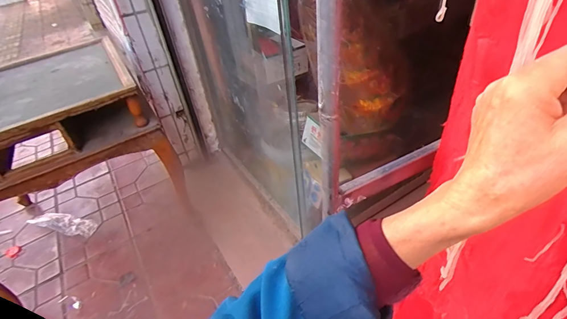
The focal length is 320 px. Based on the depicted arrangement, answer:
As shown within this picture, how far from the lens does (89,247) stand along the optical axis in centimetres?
147.5

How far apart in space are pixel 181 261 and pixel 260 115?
0.744m

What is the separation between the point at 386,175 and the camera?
538 millimetres

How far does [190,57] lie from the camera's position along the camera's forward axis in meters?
1.631

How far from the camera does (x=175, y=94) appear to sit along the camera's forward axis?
1616 millimetres

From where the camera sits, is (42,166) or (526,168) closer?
(526,168)

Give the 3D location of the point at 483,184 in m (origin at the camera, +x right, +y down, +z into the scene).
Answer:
(0.123, 0.016, 0.200)

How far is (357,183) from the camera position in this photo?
52.5 centimetres

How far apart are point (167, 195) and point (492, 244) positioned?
4.993 ft

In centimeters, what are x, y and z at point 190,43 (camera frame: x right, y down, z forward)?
(-45.9, -57.8, 160.1)

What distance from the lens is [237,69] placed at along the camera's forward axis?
1.683 m

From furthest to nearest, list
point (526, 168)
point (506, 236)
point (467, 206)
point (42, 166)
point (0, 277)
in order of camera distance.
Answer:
point (0, 277)
point (42, 166)
point (506, 236)
point (467, 206)
point (526, 168)

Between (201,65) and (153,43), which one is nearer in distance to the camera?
(153,43)

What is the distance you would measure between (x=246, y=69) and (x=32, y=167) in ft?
3.453

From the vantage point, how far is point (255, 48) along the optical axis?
151.3cm

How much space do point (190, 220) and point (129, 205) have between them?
0.440 metres

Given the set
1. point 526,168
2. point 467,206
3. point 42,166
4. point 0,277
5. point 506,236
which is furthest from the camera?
point 0,277

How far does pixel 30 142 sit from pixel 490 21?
253.8 centimetres

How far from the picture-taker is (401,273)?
0.823ft

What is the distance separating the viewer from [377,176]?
21.08 inches

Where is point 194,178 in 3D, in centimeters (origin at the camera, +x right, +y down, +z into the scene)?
(-46.4, 10.0, 169.2)

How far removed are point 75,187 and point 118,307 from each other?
85.2 centimetres

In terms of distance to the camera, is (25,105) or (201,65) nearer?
(25,105)
